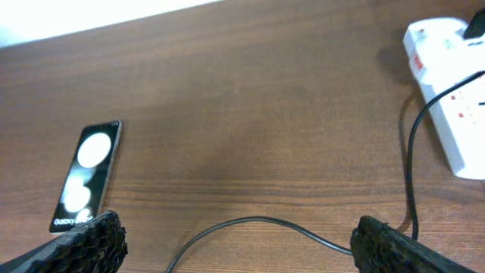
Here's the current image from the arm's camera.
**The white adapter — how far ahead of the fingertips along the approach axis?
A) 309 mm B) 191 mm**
B

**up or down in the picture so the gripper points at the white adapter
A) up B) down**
A

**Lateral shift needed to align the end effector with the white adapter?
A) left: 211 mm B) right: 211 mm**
B

